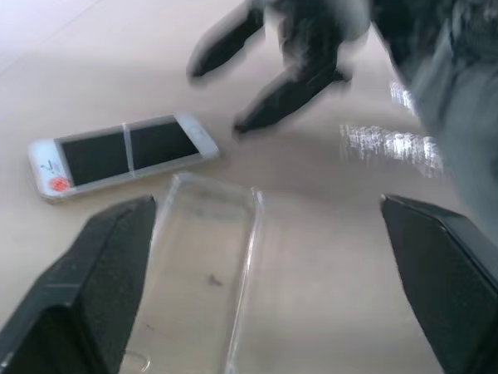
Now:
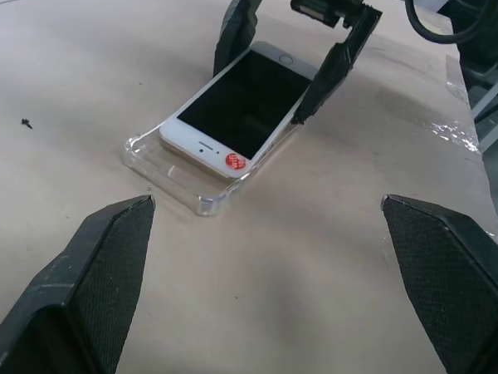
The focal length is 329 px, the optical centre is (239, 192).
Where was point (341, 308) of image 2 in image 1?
out of view
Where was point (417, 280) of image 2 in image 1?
on the gripper
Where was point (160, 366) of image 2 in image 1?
out of view
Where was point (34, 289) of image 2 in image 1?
on the gripper
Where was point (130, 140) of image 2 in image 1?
hidden
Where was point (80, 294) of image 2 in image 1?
on the gripper
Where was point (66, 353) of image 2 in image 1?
on the gripper
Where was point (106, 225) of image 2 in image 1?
on the gripper
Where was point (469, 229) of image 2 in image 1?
on the gripper
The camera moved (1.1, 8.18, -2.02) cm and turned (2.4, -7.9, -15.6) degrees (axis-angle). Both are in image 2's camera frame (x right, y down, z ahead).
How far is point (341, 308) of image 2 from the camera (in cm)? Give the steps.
In image 1: out of view, so can't triangulate
Depth by eye: about 12.7 cm
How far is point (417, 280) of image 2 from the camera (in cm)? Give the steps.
In image 1: it moves with the camera, so can't triangulate
Depth by eye: about 8.2 cm
